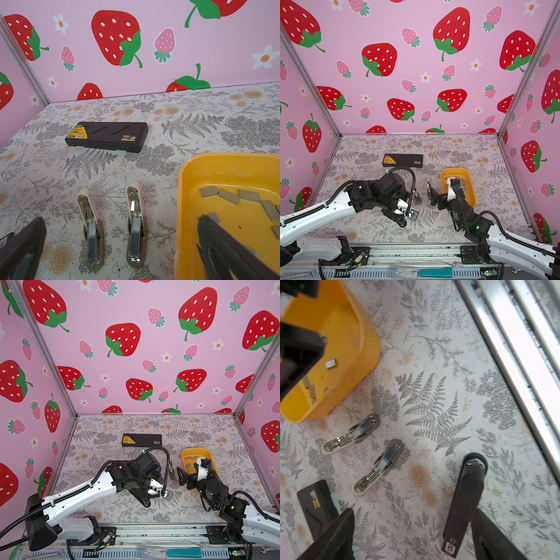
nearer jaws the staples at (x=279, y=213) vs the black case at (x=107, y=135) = The staples.
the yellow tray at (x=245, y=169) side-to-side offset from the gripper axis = Right: 19.7 cm.
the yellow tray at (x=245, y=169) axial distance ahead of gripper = 13.5 cm.
